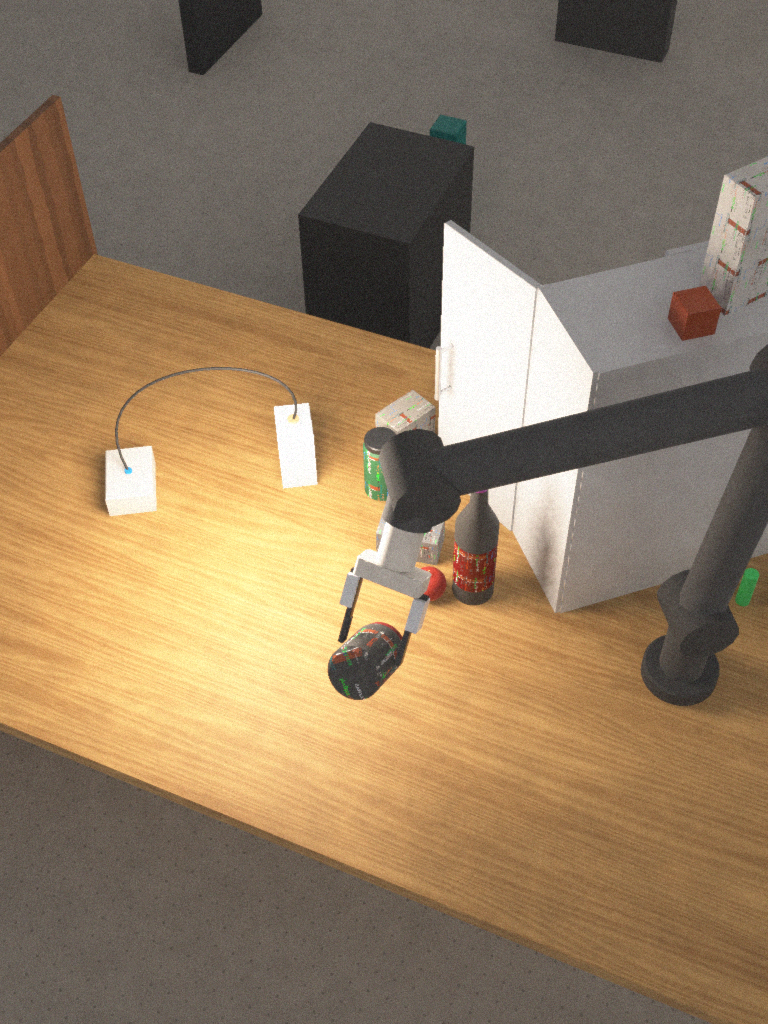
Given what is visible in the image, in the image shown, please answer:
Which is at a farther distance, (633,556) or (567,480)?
(633,556)

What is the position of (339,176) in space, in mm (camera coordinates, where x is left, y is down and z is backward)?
(125, -940, -3487)

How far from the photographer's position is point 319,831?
1.972 m

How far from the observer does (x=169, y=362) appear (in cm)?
267.3

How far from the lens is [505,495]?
2.303m

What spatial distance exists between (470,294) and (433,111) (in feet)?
9.161

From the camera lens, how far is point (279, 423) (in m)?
2.352

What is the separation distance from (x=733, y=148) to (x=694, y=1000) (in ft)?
11.178

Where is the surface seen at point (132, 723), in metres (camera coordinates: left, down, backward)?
(0.425, 0.357, -2.102)

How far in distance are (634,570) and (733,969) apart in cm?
68.9

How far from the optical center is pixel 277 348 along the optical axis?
269.7 centimetres

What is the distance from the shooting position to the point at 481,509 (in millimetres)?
2079

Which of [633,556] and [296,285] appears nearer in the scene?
[633,556]

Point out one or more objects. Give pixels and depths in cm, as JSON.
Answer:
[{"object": "cylinder", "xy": [747, 587], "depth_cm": 219.9}, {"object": "bottle", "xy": [475, 551], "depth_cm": 213.0}]

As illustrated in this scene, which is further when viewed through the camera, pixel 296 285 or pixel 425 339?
pixel 296 285

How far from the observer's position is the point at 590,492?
6.536ft

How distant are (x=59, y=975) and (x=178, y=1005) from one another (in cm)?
26.1

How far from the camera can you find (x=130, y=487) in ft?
7.794
